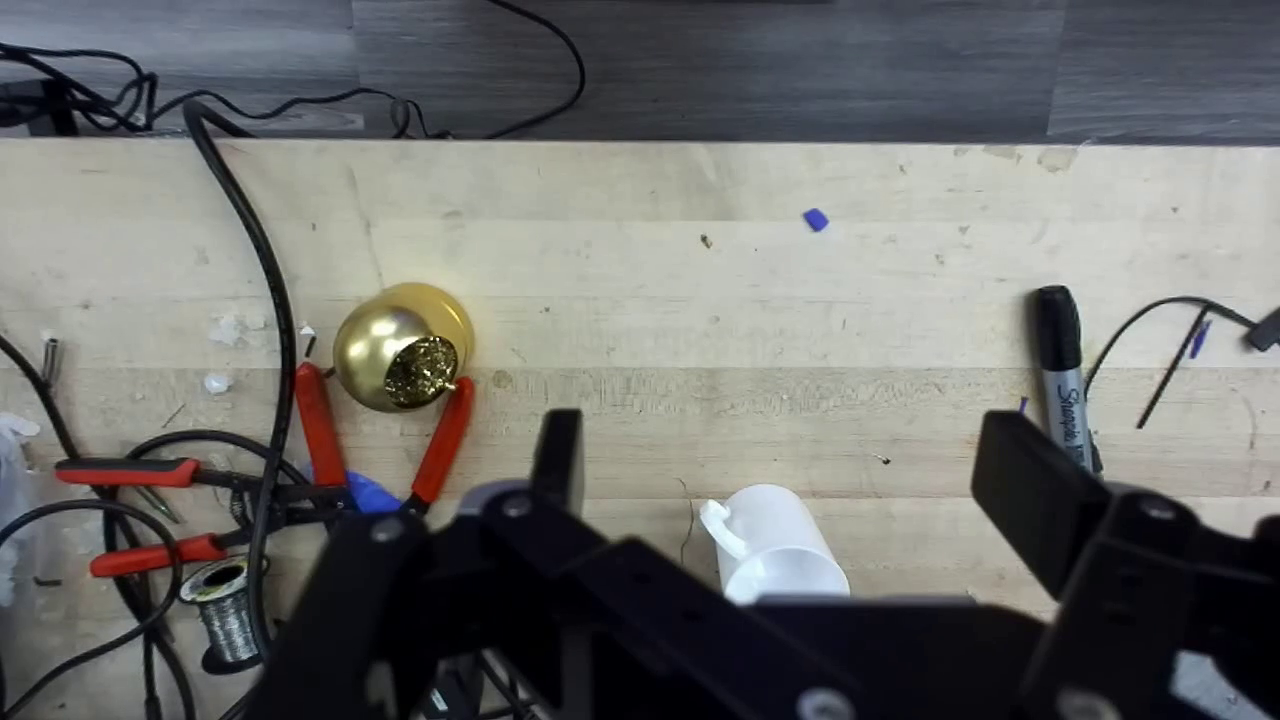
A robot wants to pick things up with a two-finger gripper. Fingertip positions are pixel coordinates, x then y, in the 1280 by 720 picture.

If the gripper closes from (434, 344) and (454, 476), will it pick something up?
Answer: No

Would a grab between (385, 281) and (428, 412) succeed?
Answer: Yes

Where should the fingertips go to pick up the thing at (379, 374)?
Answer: [[341, 294], [459, 401]]

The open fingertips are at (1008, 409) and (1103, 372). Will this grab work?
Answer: Yes

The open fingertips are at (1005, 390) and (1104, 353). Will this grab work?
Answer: Yes

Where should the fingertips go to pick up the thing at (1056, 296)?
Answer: [[1019, 379], [1088, 360]]

